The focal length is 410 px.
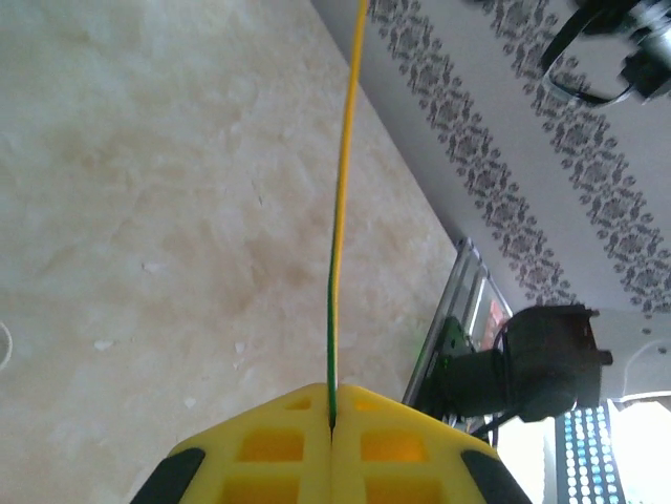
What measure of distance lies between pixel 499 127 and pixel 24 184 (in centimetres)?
58.1

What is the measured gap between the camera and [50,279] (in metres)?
0.192

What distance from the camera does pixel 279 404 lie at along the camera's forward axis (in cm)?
8.1

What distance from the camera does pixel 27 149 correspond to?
8.11 inches

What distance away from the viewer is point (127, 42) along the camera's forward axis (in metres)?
0.282

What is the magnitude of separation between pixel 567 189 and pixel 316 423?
63.8cm

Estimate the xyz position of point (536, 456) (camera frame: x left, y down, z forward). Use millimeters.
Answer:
(-278, 268, 546)

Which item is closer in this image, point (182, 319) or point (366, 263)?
point (182, 319)

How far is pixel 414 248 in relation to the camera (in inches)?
20.11

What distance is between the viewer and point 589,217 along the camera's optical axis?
0.596m

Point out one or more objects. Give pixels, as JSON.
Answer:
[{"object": "cable", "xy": [341, 210]}]

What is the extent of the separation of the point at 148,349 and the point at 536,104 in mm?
577

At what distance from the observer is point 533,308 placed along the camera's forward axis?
0.373m

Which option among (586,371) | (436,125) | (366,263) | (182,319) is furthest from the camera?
(436,125)

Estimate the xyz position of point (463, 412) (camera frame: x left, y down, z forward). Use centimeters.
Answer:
(-13.2, 15.2, 40.0)

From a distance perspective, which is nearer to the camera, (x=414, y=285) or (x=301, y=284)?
(x=301, y=284)

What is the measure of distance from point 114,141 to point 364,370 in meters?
0.249

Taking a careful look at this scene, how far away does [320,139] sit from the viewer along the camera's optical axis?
1.427 ft
